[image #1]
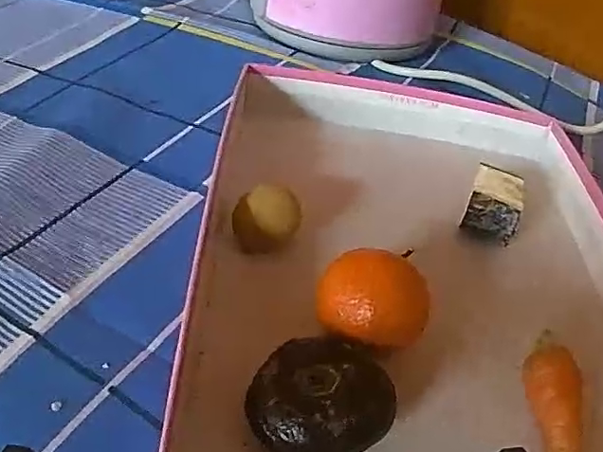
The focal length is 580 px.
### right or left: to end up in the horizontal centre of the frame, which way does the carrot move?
left

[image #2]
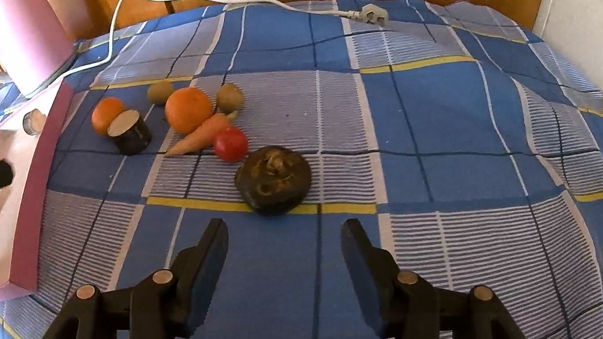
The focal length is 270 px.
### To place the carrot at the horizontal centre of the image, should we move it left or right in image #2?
right

